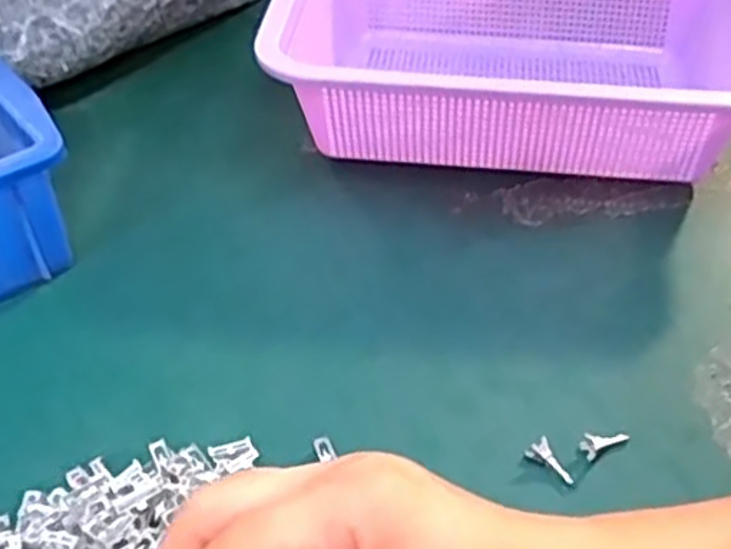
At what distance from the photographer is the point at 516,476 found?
0.34 meters

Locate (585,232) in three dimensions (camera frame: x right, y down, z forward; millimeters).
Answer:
(112, -21, 443)

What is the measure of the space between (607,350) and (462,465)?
9.0 centimetres

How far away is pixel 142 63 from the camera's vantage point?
22.46 inches

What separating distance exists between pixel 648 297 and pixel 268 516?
0.25 m

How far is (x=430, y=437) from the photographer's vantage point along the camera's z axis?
355mm

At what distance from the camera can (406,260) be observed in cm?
42.9

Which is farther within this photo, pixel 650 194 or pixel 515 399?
pixel 650 194

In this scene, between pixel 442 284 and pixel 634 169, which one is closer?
pixel 442 284

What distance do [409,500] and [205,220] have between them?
10.76 inches

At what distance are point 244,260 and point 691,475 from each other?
225 millimetres

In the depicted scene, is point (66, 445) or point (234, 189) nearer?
point (66, 445)

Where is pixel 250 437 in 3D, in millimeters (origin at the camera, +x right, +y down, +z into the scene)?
(-46, 65, 354)

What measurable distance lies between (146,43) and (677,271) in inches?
13.84

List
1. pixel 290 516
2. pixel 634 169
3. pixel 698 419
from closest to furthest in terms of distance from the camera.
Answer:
pixel 290 516 → pixel 698 419 → pixel 634 169

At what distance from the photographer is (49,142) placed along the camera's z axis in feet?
1.28

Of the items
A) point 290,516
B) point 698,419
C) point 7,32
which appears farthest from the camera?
point 7,32

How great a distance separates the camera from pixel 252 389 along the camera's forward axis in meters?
0.38

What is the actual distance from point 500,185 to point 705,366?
15.0 centimetres

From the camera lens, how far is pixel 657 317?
15.73 inches

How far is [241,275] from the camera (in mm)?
425

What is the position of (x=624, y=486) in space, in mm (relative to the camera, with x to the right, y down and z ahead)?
(100, 82, 336)

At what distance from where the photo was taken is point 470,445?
0.35m
